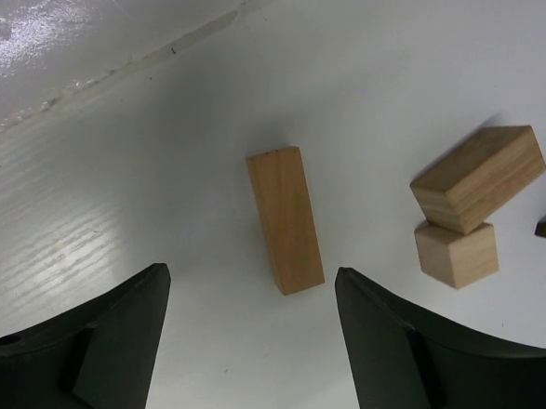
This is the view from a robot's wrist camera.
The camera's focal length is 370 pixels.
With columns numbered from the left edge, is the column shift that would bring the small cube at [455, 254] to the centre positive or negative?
negative

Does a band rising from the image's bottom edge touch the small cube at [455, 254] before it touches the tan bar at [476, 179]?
yes

